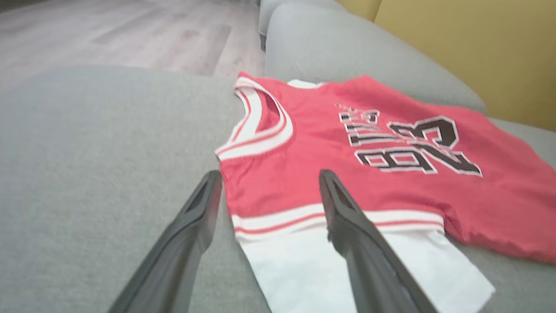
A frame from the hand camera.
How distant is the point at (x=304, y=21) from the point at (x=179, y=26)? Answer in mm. 1303 mm
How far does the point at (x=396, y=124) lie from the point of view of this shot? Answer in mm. 327 mm
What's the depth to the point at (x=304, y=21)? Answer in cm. 95.2 cm
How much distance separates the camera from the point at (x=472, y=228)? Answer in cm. 19.4 cm
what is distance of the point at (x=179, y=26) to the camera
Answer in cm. 183.0 cm
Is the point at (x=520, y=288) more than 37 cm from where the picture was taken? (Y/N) N
